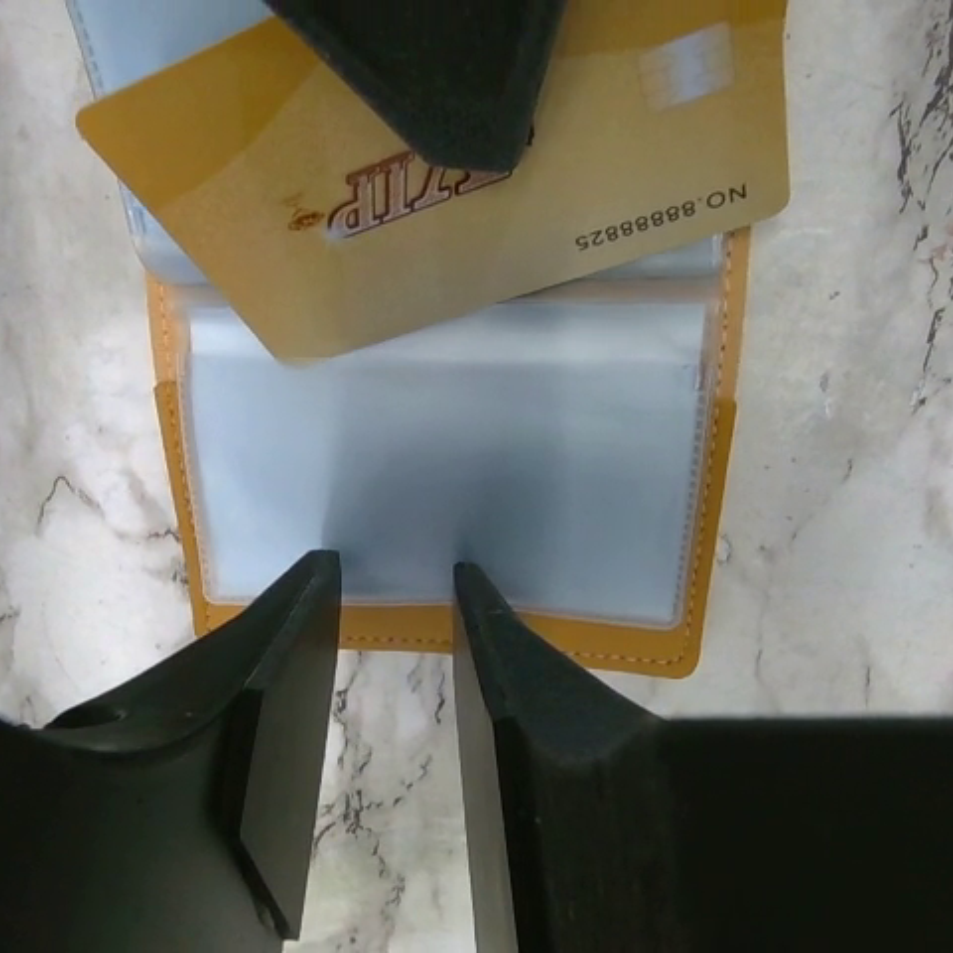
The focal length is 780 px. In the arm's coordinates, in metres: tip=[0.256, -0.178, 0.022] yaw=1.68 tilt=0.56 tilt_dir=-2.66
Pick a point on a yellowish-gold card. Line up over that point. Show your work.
Yellowish-gold card: pixel (340, 243)
Going straight down, the gripper lands at: (394, 574)
Gap right in the image ≈ -0.003 m
Gap up in the image ≈ 0.064 m
Image right, in the arm's axes = (cos(yaw), sin(yaw)) = (cos(1.68), sin(1.68)) = (-0.109, 0.994)
Image up, in the arm's axes = (-sin(yaw), cos(yaw)) = (-0.994, -0.109)
Move = gap right × image right + gap up × image up = -0.003 × (-0.109, 0.994) + 0.064 × (-0.994, -0.109) = (-0.063, -0.010) m
Target = tip + move = (0.256, -0.178) + (-0.063, -0.010) = (0.193, -0.188) m
Length of the move = √((-0.063)² + (-0.010)²) = 0.064 m
Lined up to begin with (within 0.02 m)? 0.064 ≥ 0.02, so no
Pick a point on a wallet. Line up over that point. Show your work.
Wallet: pixel (539, 437)
Going straight down, the gripper lands at: (394, 574)
Gap right in the image ≈ 0.026 m
Gap up in the image ≈ 0.030 m
Image right, in the arm's axes = (cos(yaw), sin(yaw)) = (cos(1.68), sin(1.68)) = (-0.109, 0.994)
Image up, in the arm's axes = (-sin(yaw), cos(yaw)) = (-0.994, -0.109)
Move = gap right × image right + gap up × image up = 0.026 × (-0.109, 0.994) + 0.030 × (-0.994, -0.109) = (-0.033, 0.023) m
Target = tip + move = (0.256, -0.178) + (-0.033, 0.023) = (0.223, -0.155) m
Length of the move = √((-0.033)² + 0.023²) = 0.040 m
Lined up to begin with (within 0.02 m)? 0.040 ≥ 0.02, so no
